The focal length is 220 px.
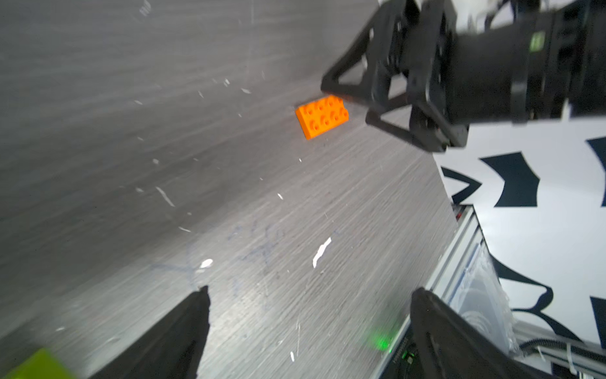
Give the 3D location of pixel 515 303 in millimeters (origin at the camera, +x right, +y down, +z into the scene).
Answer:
(471, 235, 488)

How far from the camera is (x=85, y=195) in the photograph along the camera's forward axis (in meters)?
0.138

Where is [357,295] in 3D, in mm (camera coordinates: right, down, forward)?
(62, 113, 254)

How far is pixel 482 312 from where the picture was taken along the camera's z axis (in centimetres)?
41.9

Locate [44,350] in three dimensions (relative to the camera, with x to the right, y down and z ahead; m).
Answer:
(-0.142, 0.082, 0.125)

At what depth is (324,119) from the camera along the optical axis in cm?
23.7

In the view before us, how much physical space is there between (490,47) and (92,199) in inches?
9.87

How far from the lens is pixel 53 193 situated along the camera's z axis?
13.1 cm

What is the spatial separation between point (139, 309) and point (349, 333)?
19.8 cm

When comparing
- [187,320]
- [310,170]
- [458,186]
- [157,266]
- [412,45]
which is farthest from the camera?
[458,186]

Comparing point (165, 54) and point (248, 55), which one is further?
point (248, 55)

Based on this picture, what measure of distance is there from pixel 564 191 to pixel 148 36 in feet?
1.886

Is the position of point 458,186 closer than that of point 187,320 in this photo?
No

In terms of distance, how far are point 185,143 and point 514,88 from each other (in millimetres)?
211

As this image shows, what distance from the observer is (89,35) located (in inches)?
5.68

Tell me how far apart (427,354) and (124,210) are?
7.24 inches

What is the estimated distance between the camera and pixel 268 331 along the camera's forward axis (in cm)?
19.4

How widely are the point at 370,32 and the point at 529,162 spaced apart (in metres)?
0.393

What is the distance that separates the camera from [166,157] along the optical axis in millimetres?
163

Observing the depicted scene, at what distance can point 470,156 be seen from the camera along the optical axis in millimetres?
409

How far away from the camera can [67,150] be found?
13.5cm

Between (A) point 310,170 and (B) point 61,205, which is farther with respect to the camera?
(A) point 310,170

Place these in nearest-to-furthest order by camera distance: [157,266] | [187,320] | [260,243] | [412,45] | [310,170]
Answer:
[187,320]
[412,45]
[157,266]
[260,243]
[310,170]
